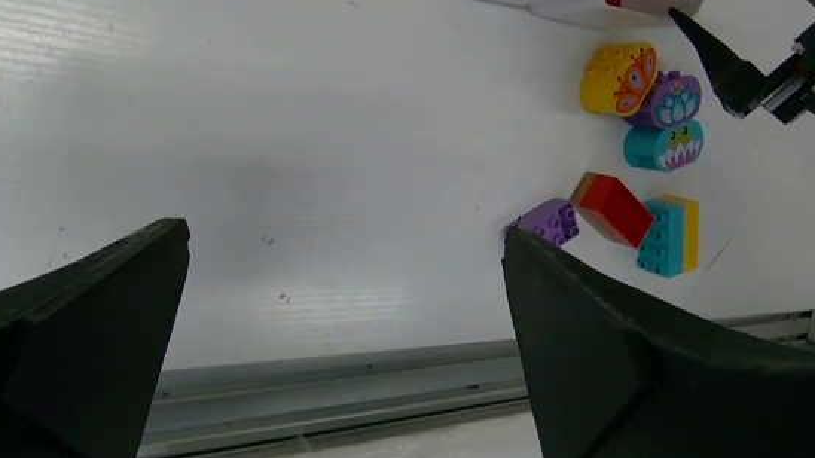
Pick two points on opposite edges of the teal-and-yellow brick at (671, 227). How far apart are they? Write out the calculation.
Real span ~ 7.1 cm
Edge pixels: (665, 277), (675, 197)
Span in pixels = sqrt((675 - 665)**2 + (277 - 197)**2) = 81 px
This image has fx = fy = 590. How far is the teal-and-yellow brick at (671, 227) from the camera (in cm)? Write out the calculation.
Distance = focal length * real span / span in pixels = 590 * 7.1 / 81 = 51.7 cm
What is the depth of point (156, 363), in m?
0.13
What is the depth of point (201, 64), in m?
0.34
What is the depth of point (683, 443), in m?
0.07
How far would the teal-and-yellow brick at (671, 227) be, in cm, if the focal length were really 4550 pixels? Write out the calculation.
Distance = focal length * real span / span in pixels = 4550 * 7.1 / 81 = 398.8 cm
